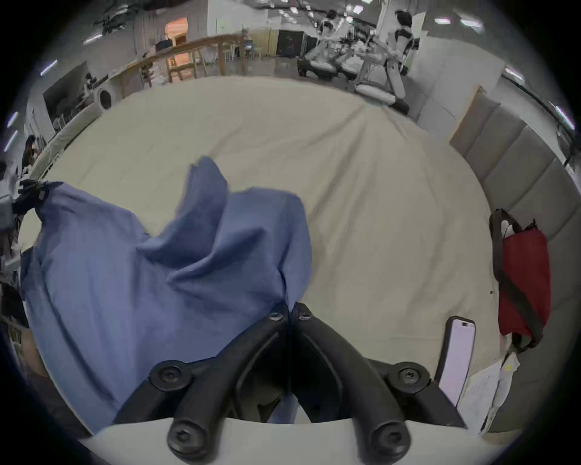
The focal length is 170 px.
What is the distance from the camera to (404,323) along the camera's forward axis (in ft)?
0.440

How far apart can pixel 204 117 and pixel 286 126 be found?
0.183 meters

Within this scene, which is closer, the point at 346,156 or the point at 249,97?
the point at 346,156

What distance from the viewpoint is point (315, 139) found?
26.5cm

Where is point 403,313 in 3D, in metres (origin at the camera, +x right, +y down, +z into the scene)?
(0.116, 0.082, 0.139)

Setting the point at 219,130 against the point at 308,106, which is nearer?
the point at 219,130

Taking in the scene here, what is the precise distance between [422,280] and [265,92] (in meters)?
0.582

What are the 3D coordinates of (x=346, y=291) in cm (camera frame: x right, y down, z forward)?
(5.2, 5.4, 14.7)

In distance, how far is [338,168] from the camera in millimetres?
231

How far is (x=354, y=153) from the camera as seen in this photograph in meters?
0.259

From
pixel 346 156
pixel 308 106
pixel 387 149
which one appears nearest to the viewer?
pixel 346 156

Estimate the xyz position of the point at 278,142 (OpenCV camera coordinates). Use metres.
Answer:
(-0.018, -0.143, 0.248)

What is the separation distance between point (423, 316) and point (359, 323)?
8.5 centimetres

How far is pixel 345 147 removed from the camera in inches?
10.41

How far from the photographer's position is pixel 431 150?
363 mm

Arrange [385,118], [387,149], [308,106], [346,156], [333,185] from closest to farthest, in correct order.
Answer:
1. [333,185]
2. [346,156]
3. [387,149]
4. [308,106]
5. [385,118]

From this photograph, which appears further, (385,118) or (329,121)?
(385,118)

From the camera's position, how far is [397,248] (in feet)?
0.577

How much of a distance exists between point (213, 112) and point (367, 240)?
0.397 m

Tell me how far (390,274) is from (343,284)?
0.058 metres

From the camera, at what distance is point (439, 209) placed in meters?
0.225

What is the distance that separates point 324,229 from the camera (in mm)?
177

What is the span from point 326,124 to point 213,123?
0.747ft
